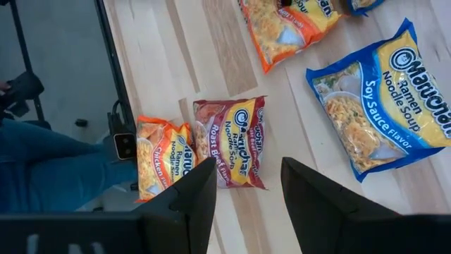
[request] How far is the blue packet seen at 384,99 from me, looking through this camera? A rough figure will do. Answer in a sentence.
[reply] In camera coordinates, the blue packet seen at 384,99 has a depth of 9 in.
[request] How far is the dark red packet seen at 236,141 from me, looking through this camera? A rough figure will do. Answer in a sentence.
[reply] In camera coordinates, the dark red packet seen at 236,141 has a depth of 12 in.
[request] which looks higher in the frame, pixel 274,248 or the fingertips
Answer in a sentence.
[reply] The fingertips are higher in the frame.
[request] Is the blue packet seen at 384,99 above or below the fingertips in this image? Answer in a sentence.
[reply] The blue packet seen at 384,99 appears above the fingertips in the image.
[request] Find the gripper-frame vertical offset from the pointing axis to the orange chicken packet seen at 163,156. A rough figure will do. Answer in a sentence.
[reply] For the arm to point straight at the orange chicken packet seen at 163,156, its up/down shift in the gripper's frame is 4 in down.
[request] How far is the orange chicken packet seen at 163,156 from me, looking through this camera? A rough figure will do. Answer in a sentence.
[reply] In camera coordinates, the orange chicken packet seen at 163,156 has a depth of 14 in.
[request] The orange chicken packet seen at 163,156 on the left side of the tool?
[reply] yes
